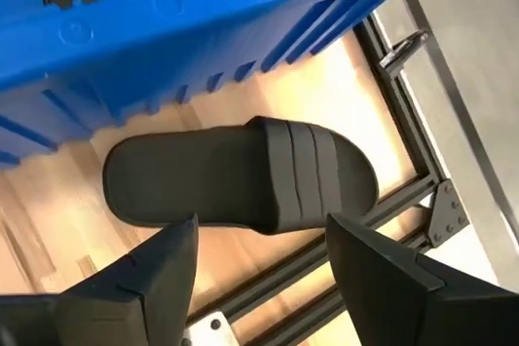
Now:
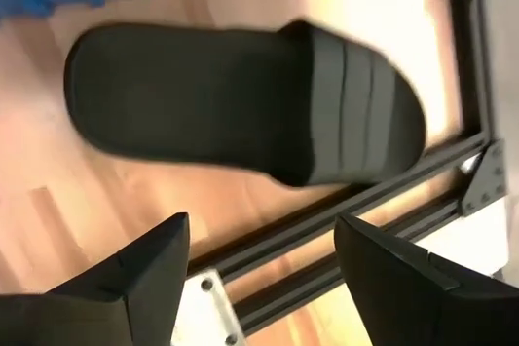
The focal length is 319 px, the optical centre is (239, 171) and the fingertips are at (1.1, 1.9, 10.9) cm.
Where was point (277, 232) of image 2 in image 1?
[270, 275]
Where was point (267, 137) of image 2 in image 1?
[245, 200]
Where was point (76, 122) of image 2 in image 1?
[110, 206]
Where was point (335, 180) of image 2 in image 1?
[300, 227]
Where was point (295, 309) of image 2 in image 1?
[298, 343]
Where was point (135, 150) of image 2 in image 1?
[152, 220]
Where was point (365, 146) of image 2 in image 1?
[320, 196]
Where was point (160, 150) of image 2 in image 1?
[169, 218]
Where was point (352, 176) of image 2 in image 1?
[313, 222]
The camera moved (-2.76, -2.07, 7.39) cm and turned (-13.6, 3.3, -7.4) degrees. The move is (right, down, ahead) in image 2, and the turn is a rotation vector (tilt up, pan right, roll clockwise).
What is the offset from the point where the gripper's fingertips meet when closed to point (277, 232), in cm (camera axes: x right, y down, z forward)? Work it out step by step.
Match in image 1: (270, 275)
Lens distortion: small
With the camera's turn undone = (270, 275) rotated by (13.6, -3.3, 7.4) degrees = (242, 198)
Disparity in x = 242 - 277 = -35 px
Pixels from centre = 242 - 239 = 3 px
Depth = (focal length × move right - pixels from centre × move ahead) / disparity = (319 × (-2.76) - 3 × 7.39) / (-35) = (-880.44 - 22.17) / (-35) = -902.61 / (-35) = 25.8 cm
Right of the camera = (x - centre x) × depth / focal length = (277 - 239) × 25.8 / 319 = 3.1 cm
Down from the camera = (y - centre y) × depth / focal length = (232 - 171) × 25.8 / 319 = 4.9 cm
Offset = (right, down, depth) - fingertips = (3.1, 4.9, 25.8) - (1.1, 1.9, 10.9) = (2.0, 3.0, 14.9) cm
Between the fingers? no
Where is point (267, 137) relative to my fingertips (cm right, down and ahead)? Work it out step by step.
Match in image 1: (245, 200)
Lens distortion: small
With the camera's turn undone = (245, 200) rotated by (13.6, -3.3, 7.4) degrees = (228, 123)
Disparity in x = 228 - 267 = -39 px
Pixels from centre = 228 - 239 = -11 px
Depth = (focal length × move right - pixels from centre × move ahead) / disparity = (319 × (-2.76) - (-11) × 7.39) / (-39) = (-880.44 - (-81.29)) / (-39) = -799.15 / (-39) = 20.5 cm
Right of the camera = (x - centre x) × depth / focal length = (267 - 239) × 20.5 / 319 = 1.8 cm
Down from the camera = (y - centre y) × depth / focal length = (137 - 171) × 20.5 / 319 = -2.2 cm
Offset = (right, down, depth) - fingertips = (1.8, -2.2, 20.5) - (1.1, 1.9, 10.9) = (0.7, -4.1, 9.6) cm
Between the fingers? no
